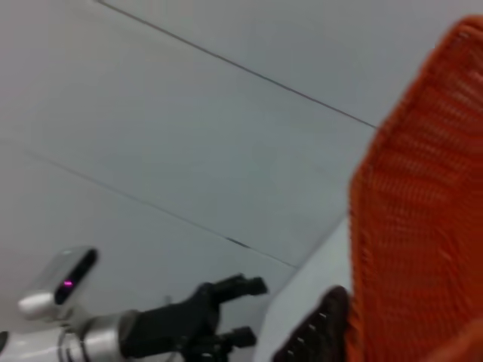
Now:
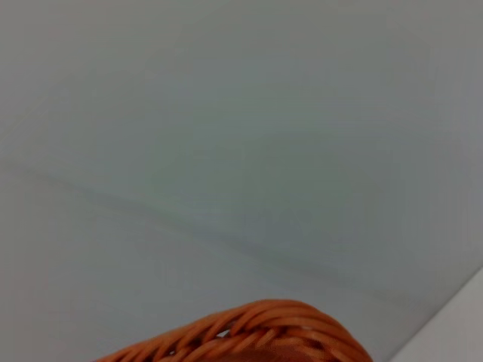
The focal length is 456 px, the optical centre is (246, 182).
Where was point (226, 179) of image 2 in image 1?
out of view
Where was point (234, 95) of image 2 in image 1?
out of view
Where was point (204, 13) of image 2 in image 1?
out of view
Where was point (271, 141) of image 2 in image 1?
out of view
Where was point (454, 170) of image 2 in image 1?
out of view
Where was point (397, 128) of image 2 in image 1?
out of view
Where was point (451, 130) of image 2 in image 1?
out of view
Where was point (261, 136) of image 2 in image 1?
out of view
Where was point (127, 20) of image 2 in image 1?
out of view
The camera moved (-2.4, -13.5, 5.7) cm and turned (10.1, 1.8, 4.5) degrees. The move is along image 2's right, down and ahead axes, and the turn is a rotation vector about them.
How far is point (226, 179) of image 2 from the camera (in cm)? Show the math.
In image 1: out of view, so can't triangulate
Estimated depth ≈ 51.1 cm
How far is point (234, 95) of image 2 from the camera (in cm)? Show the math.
In image 1: out of view, so can't triangulate
Estimated depth ≈ 45.0 cm
